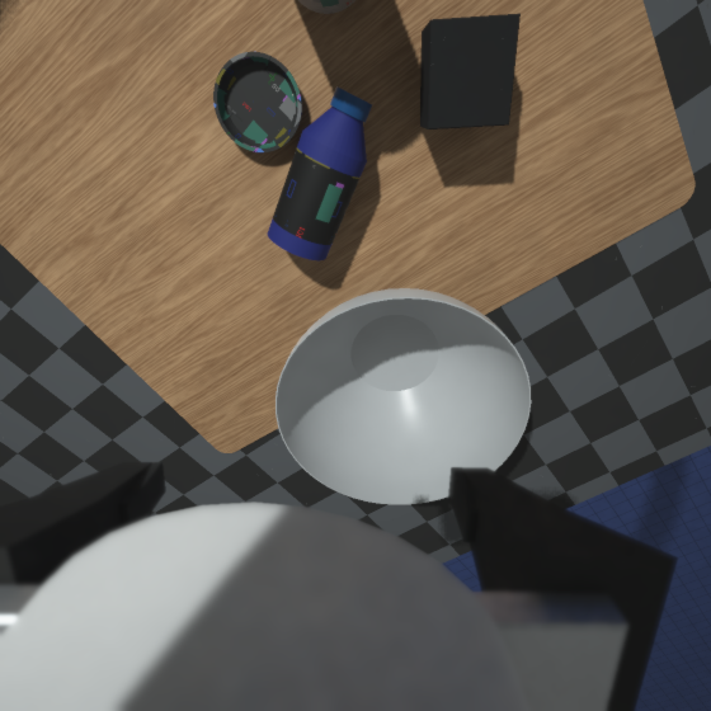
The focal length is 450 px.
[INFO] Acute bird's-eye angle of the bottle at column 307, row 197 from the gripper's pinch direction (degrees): 67
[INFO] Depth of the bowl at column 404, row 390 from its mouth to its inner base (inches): 4
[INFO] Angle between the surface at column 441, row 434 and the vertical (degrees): 34
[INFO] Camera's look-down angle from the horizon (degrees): 61
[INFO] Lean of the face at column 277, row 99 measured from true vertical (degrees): 90
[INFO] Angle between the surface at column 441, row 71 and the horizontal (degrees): 0
